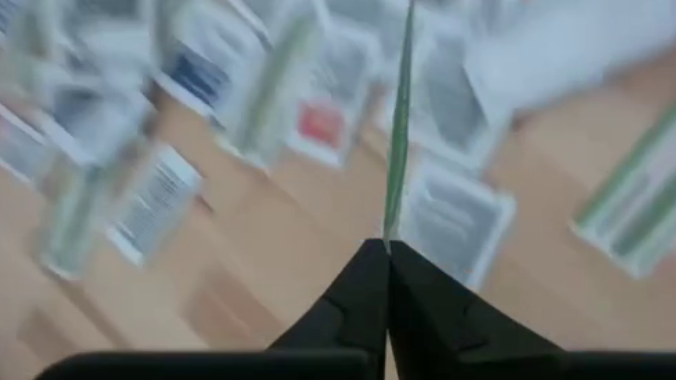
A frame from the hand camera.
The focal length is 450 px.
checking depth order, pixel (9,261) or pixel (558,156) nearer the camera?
Pixel (558,156)
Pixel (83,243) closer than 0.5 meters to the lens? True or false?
True
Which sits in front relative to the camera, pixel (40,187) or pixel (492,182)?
Pixel (492,182)
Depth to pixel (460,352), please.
0.058 meters
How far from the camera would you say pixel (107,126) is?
0.234 meters
